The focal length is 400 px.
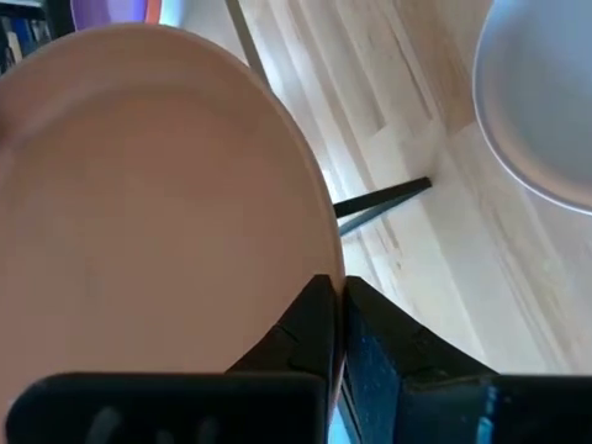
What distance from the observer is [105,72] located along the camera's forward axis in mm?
133

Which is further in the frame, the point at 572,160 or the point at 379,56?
the point at 379,56

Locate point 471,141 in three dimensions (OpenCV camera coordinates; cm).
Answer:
(14.1, -6.5, 31.7)

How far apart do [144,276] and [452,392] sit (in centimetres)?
11.8

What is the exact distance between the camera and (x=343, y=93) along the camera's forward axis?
42.2 centimetres

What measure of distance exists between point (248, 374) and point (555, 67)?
0.307 metres

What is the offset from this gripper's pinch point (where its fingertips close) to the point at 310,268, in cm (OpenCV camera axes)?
(-0.8, -0.7, 0.4)

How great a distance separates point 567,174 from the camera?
0.259 metres

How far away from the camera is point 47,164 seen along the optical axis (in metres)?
0.153

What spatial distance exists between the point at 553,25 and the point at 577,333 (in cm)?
21.1

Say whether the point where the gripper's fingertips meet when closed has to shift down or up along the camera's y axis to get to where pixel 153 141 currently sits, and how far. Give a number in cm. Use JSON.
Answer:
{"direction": "up", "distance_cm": 4.7}

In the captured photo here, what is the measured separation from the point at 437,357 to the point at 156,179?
0.106 meters

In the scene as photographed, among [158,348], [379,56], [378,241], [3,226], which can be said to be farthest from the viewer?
[378,241]

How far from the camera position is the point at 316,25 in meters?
0.437

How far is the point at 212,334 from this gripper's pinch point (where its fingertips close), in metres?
0.048

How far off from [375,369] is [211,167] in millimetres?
80

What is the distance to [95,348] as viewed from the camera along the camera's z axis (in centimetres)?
14.8

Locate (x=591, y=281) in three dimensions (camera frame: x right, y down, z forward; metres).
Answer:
(0.200, 0.041, 0.264)

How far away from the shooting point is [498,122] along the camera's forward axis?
0.933ft

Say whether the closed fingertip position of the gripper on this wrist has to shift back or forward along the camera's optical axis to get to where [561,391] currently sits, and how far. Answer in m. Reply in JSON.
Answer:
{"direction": "back", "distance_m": 0.075}

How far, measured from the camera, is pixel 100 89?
13.7 cm

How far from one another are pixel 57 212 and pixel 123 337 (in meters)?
0.054

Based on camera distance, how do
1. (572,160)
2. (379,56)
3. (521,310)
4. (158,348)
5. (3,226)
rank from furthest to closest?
(379,56) → (521,310) → (572,160) → (3,226) → (158,348)

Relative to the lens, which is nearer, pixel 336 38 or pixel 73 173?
pixel 73 173

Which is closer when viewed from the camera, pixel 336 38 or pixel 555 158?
pixel 555 158

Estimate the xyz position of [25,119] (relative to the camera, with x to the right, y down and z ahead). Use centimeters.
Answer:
(-10.1, -3.9, 15.1)

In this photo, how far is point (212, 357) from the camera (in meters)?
0.131
